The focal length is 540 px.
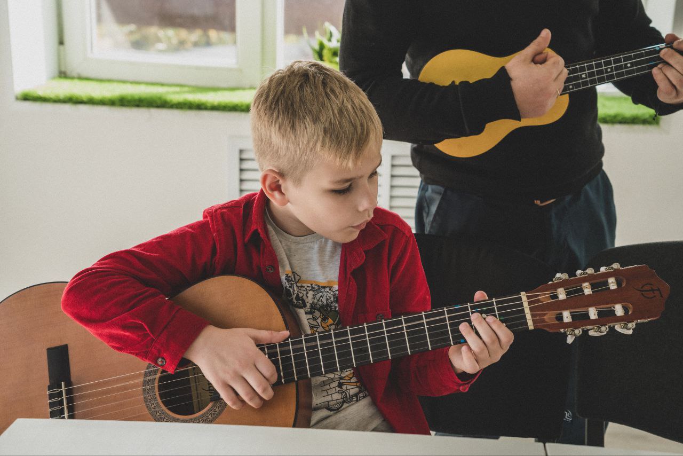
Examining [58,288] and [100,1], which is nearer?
[58,288]

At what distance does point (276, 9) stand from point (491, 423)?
1.92 metres

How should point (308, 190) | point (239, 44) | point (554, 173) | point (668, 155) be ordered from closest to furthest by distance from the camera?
1. point (308, 190)
2. point (554, 173)
3. point (668, 155)
4. point (239, 44)

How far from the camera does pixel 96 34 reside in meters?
2.40

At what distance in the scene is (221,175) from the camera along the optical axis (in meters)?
2.18

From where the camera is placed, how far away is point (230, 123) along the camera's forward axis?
2.13 m

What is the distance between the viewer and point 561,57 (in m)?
1.19

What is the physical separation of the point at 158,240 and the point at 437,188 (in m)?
0.70

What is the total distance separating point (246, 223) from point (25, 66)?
1564 mm

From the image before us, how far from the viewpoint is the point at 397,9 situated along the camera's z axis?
1189mm

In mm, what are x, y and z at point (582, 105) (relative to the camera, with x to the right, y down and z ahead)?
(611, -310, 1355)

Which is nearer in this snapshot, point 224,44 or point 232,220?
point 232,220

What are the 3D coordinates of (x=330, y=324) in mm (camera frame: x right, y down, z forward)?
(-23, 202, 1116)

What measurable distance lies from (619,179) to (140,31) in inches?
83.7

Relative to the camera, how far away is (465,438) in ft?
2.16

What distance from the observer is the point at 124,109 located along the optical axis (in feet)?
6.89

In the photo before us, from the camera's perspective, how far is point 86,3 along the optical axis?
2.34m

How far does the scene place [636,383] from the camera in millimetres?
1185

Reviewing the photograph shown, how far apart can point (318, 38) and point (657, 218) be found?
154 cm

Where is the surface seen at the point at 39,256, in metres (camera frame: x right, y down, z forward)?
(-1.24, 0.12, 2.21)

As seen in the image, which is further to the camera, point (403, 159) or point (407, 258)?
point (403, 159)

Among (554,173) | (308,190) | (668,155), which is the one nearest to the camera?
(308,190)

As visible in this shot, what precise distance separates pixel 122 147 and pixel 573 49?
1661mm
